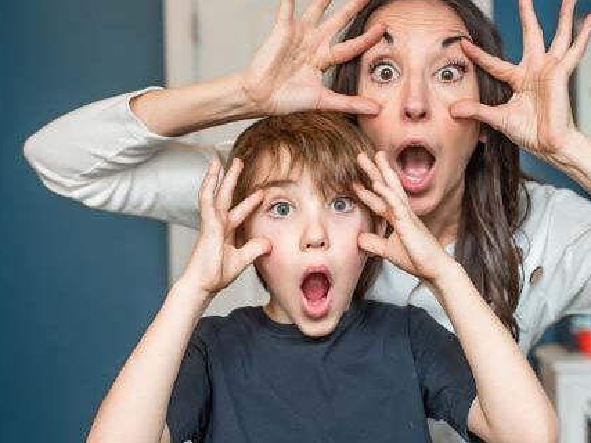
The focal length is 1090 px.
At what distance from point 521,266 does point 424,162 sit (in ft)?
0.73

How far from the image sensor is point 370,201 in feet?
4.34

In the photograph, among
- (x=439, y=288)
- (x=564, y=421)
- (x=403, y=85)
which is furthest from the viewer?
(x=564, y=421)

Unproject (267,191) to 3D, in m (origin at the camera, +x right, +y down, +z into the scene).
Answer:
(-0.03, -0.04, 1.34)

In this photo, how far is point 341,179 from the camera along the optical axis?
1.34 m

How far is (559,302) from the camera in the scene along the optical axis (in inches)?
65.9

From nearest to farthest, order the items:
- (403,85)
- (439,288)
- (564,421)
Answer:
(439,288) → (403,85) → (564,421)

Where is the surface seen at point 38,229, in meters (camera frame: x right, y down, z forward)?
(-0.75, 0.02, 3.19)

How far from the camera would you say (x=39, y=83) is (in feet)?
10.6

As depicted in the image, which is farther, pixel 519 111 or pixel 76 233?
pixel 76 233

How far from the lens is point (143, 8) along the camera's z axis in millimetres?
3246

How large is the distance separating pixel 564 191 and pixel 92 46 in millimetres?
1884

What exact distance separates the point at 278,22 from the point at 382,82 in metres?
0.21

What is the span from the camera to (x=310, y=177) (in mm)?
1339

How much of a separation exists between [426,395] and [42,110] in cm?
214

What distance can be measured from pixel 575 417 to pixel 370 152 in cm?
188

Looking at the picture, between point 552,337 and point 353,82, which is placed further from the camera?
point 552,337

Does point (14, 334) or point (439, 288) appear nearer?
point (439, 288)

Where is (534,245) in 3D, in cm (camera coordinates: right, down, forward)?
(36, 4, 165)

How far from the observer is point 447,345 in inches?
53.7

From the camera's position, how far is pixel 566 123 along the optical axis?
136 cm

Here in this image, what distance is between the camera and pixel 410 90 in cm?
152

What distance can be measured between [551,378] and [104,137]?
2.00 meters
